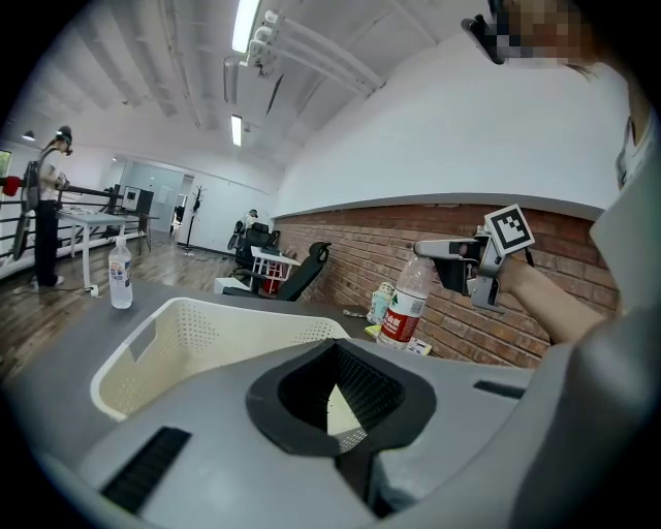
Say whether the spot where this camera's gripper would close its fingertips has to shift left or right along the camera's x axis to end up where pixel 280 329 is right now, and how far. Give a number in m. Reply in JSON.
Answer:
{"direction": "left", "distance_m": 0.123}

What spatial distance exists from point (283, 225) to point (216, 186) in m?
2.566

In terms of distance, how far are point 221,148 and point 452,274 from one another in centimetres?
564.3

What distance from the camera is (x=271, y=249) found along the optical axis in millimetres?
2080

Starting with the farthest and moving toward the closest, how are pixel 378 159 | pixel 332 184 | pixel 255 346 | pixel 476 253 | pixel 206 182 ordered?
pixel 206 182 > pixel 332 184 > pixel 378 159 > pixel 255 346 > pixel 476 253

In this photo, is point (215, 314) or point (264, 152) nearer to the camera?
point (215, 314)

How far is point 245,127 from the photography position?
2340mm

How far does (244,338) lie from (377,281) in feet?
2.654

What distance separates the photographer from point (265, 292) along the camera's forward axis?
8.449ft

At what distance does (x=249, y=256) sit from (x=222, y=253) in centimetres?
217.4

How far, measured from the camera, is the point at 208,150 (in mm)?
3163

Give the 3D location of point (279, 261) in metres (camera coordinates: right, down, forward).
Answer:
(-0.642, -0.007, 1.862)

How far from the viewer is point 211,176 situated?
342.0 centimetres

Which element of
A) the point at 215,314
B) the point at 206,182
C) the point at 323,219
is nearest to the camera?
the point at 215,314

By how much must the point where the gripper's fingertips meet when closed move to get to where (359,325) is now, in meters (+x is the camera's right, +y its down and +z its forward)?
(0.125, 0.247, 0.593)

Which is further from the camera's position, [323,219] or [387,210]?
[323,219]

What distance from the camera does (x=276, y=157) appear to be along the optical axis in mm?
3836

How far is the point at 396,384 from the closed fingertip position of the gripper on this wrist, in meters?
0.058

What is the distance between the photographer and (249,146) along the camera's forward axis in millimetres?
3437

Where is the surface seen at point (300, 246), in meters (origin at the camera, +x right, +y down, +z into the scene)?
(-0.450, -0.229, 2.188)

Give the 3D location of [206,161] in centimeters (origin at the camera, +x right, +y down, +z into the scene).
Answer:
(-353.5, -284.3, 323.4)

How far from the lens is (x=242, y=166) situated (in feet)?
12.366

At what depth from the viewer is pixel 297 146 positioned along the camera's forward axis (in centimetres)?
311.7

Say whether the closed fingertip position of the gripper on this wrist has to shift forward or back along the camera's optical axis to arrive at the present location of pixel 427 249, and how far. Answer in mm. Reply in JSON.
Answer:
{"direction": "forward", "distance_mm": 130}

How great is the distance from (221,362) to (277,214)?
12.076ft

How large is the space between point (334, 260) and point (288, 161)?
4.029 meters

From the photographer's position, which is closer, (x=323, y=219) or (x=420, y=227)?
(x=420, y=227)
